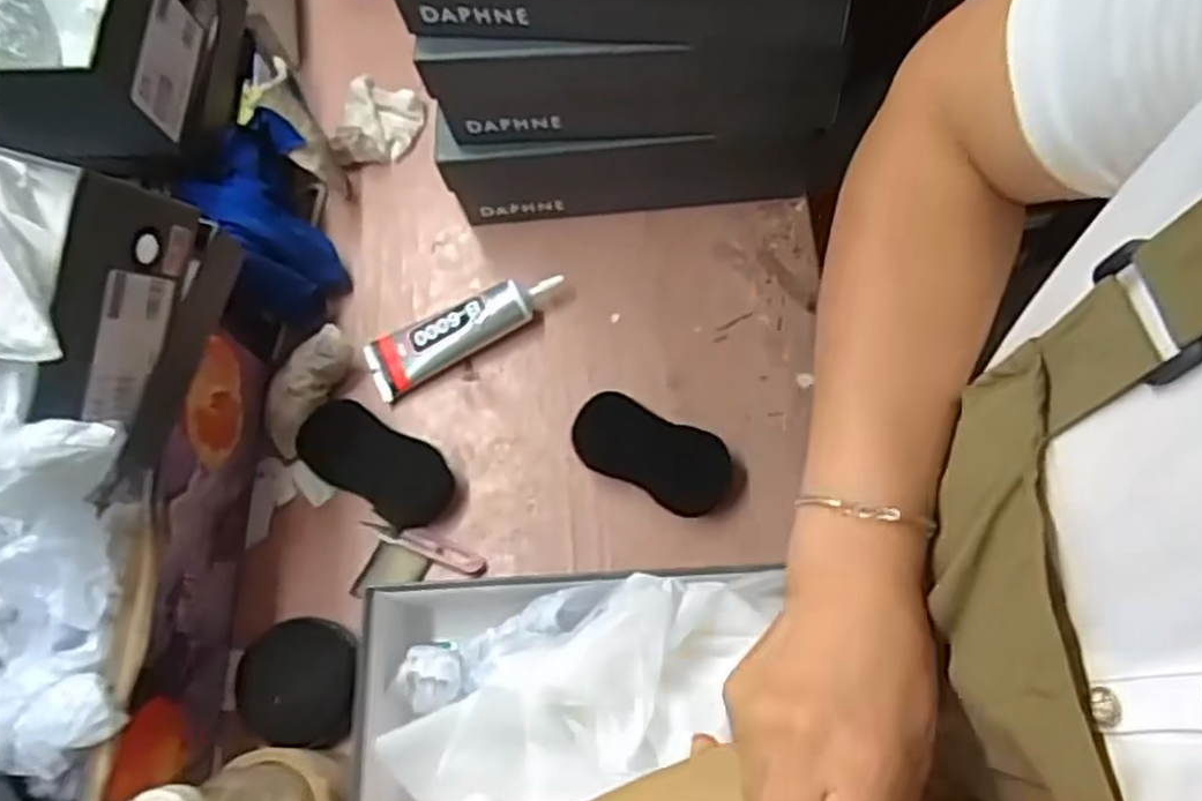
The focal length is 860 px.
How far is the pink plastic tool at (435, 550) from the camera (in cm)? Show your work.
Edge pixels: (368, 529), (487, 573)
True span parallel to the image plane ≈ 10.0 cm
Apparent span = √((487 - 368)² + (573 - 529)²) = 127 px
Depth = focal length · true span / apparent span = 860 · 10.0 / 127 = 67.7 cm
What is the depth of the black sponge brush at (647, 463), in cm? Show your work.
Edge pixels: (576, 415), (738, 497)
True span parallel to the image plane ≈ 14.3 cm
Apparent span = √((738 - 576)² + (497 - 415)²) = 182 px
Depth = focal length · true span / apparent span = 860 · 14.3 / 182 = 67.6 cm
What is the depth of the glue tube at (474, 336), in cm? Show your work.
Edge pixels: (374, 380), (560, 274)
True span parallel to the image plane ≈ 18.0 cm
Apparent span = √((560 - 374)² + (380 - 274)²) = 214 px
Depth = focal length · true span / apparent span = 860 · 18.0 / 214 = 72.3 cm
